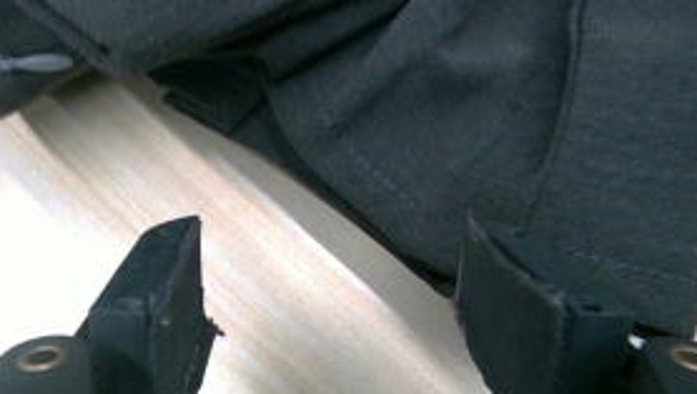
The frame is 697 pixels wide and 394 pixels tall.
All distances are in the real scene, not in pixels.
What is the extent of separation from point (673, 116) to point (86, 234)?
145mm

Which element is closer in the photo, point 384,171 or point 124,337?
point 124,337

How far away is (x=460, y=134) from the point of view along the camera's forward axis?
142 millimetres

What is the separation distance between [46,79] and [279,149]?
62 mm

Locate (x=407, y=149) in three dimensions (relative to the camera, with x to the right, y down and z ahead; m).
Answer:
(0.014, -0.012, 0.140)

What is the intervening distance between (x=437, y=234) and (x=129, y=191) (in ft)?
0.269

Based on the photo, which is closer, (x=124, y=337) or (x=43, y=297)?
(x=124, y=337)

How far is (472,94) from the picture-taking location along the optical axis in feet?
0.473

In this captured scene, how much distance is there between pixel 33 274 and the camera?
0.133 meters

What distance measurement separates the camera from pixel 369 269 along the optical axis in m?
0.135

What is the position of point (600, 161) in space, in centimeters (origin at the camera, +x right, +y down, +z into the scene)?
(5.6, -0.8, 13.1)

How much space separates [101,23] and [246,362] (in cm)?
8.2

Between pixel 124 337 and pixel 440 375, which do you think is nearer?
pixel 124 337

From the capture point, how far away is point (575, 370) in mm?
71

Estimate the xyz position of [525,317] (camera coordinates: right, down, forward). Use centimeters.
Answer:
(2.5, 1.7, 7.9)

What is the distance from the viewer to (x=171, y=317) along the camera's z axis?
75 mm

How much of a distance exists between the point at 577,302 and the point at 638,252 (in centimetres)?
4.0

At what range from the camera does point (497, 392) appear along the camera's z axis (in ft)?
0.284

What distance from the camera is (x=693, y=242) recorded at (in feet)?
0.359

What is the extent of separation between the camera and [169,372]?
73 millimetres

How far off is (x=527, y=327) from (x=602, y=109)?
7.7cm
